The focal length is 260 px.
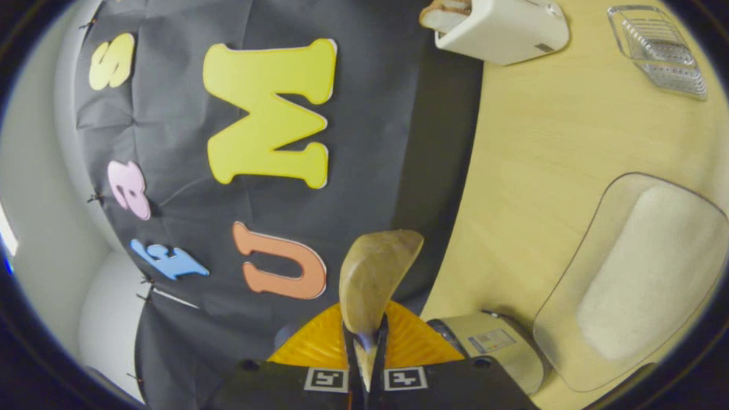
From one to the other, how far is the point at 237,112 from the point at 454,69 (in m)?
0.490

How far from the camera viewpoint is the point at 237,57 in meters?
0.407

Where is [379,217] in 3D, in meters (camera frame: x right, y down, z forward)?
(0.038, 0.035, 0.647)

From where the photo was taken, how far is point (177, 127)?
48.5 centimetres

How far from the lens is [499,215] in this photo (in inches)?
19.29

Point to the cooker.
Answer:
(488,344)

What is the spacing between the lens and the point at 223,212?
64.4 cm

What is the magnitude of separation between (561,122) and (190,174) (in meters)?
0.832

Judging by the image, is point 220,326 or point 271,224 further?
point 220,326

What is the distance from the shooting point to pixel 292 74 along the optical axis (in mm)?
448

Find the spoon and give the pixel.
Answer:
(372, 278)

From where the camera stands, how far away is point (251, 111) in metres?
0.486

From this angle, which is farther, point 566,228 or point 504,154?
point 504,154

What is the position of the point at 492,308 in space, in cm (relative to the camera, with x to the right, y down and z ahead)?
(27.8, 25.2, 46.3)

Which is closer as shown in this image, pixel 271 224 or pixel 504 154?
pixel 504 154

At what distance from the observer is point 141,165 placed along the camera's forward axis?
21.02 inches

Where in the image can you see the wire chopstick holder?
[657,48]

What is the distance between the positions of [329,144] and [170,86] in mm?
444

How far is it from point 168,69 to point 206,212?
46.6 cm

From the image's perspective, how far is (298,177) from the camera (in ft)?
1.938

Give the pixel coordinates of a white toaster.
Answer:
(502, 20)
